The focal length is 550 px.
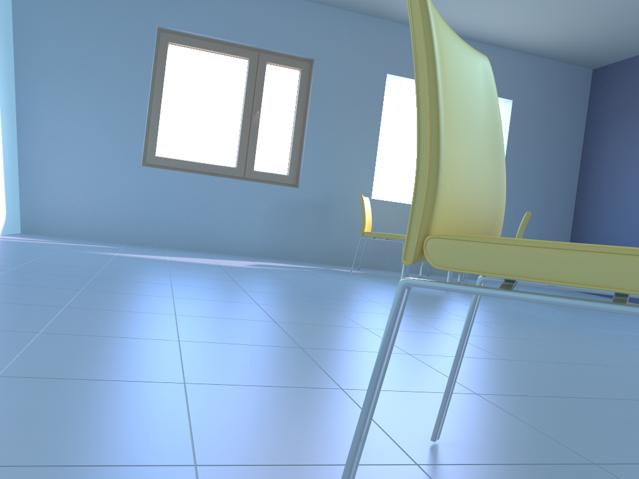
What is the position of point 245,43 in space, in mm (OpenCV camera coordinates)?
(-691, -1829, 5174)

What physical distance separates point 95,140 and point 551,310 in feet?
12.9

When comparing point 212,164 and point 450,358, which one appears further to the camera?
point 212,164

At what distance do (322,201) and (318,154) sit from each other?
46 centimetres

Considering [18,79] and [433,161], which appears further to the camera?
[18,79]

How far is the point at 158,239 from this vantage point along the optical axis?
5052mm

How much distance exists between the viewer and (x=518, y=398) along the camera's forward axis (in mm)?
1369

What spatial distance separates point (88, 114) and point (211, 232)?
1.48m

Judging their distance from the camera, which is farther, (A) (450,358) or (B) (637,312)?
(A) (450,358)

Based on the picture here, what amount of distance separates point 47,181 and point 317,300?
3.21 metres

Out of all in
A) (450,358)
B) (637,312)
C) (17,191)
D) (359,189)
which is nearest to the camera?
(637,312)

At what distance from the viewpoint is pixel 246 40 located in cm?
517

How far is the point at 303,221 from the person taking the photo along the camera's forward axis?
5.42 meters

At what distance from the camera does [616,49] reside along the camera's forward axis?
5.57 meters

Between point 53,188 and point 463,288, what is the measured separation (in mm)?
4865

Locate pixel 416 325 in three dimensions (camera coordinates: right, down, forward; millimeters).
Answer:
(407, 363, 2322)

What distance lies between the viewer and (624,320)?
140 inches

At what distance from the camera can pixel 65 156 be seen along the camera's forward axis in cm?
480

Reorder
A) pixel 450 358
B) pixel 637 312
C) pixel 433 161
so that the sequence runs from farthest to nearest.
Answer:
pixel 450 358, pixel 433 161, pixel 637 312

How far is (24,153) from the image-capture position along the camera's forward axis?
15.5 feet

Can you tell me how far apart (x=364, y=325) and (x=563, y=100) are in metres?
5.09

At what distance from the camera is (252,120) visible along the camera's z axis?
528cm

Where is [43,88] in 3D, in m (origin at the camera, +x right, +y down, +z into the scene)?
(-2.36, -1.29, 4.72)
